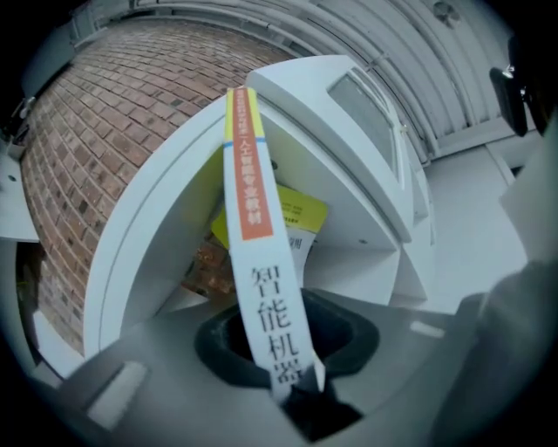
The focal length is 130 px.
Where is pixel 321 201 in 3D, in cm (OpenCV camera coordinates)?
(5.0, -2.8, 16.0)

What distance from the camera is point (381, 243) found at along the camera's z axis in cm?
17.4

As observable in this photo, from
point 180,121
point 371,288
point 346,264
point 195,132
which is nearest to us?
point 195,132

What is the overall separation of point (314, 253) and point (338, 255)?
0.272 ft

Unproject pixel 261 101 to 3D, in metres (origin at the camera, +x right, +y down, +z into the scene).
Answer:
(-0.017, -0.103, 0.088)

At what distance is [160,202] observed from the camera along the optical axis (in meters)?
0.056

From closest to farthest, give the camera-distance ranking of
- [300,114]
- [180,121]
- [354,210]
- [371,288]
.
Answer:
[300,114] → [354,210] → [371,288] → [180,121]

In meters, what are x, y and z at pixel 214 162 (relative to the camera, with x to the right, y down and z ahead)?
(-0.047, -0.042, 0.081)

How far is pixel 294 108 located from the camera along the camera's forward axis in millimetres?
91

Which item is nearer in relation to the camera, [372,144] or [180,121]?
[372,144]

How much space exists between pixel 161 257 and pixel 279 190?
13.7cm

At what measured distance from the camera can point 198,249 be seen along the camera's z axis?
12.20 inches

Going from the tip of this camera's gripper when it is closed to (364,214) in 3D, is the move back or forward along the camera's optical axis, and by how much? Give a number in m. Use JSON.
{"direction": "forward", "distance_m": 0.031}

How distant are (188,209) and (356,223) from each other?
18.8 cm

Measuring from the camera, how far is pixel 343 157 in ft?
0.369

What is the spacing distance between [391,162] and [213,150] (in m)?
0.271

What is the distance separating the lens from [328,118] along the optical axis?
3.77 inches

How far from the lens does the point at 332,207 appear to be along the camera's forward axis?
0.525 feet

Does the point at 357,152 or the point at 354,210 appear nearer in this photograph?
the point at 357,152

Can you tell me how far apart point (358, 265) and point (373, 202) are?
133 millimetres

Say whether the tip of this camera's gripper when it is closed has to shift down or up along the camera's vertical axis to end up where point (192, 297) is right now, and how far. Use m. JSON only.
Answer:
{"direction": "down", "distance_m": 0.094}

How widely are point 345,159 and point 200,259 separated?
373 mm

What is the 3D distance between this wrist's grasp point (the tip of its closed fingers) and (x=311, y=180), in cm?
10.5

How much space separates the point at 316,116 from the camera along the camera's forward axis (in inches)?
3.59

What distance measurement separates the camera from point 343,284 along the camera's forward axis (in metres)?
0.222

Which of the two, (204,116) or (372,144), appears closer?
(204,116)

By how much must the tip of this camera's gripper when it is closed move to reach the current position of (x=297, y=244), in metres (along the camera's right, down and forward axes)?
(0.015, -0.024, 0.074)
